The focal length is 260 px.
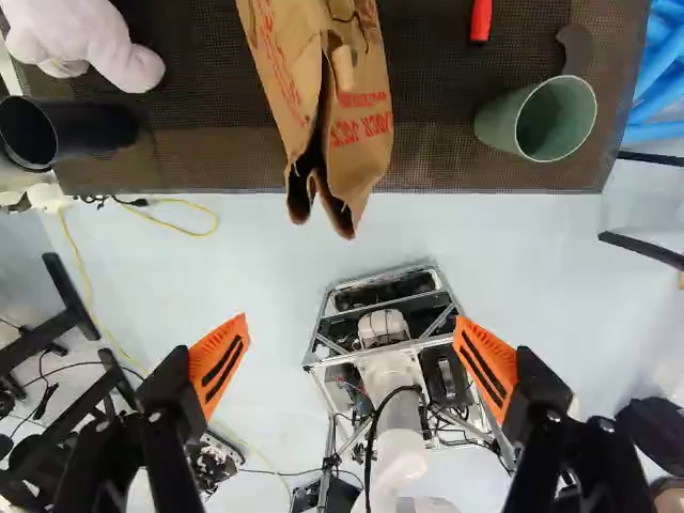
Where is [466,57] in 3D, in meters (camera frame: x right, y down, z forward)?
(0.177, -0.325, 0.387)

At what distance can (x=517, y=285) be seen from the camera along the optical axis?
1.237m

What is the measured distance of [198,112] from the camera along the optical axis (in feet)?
1.453

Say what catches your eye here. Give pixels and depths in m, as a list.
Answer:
- black cup (80, 130): 0.351 m

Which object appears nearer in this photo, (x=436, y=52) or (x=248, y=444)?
(x=436, y=52)

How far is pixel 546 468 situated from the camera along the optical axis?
8.5cm

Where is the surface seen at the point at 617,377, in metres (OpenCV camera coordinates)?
(1.552, 0.646, 1.444)

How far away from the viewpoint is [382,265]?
4.081 ft

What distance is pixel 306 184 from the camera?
7.19 inches

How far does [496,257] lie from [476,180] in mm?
844

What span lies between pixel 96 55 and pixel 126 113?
11.5 cm

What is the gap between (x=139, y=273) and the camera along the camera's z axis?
1375 mm

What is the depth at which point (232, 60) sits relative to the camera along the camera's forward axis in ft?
1.331

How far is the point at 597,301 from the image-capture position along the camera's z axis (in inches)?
48.90

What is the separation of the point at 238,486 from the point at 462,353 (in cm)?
296.7

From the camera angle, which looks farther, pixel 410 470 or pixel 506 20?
pixel 410 470

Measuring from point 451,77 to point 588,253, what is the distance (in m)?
1.196

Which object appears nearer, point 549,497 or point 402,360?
point 549,497
